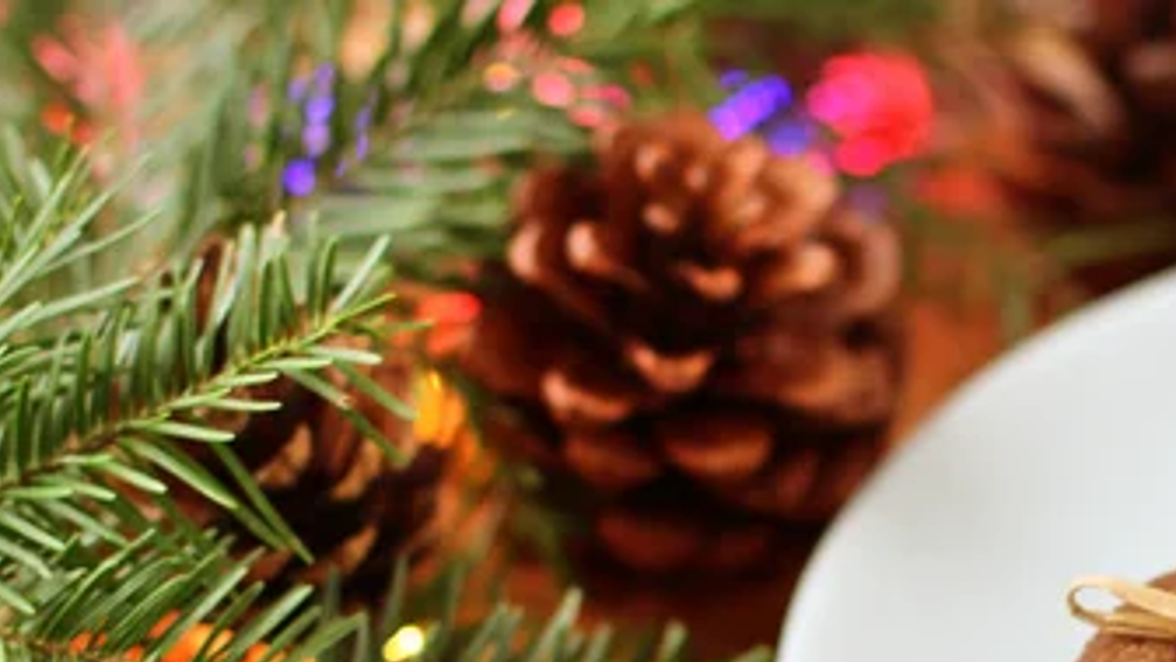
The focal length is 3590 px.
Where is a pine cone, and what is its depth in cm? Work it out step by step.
Location: (691, 345)
Edges: (635, 124), (750, 565)
Apparent size = sqrt((750 - 635)^2 + (565 - 124)^2) = 456 px
Real size: about 6.2 cm
Distance from the camera = focal length * real size / apparent size = 3590 * 6.2 / 456 = 48.8 cm
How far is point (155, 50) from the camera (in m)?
0.534
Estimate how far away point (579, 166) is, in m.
0.499
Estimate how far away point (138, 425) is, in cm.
40.7
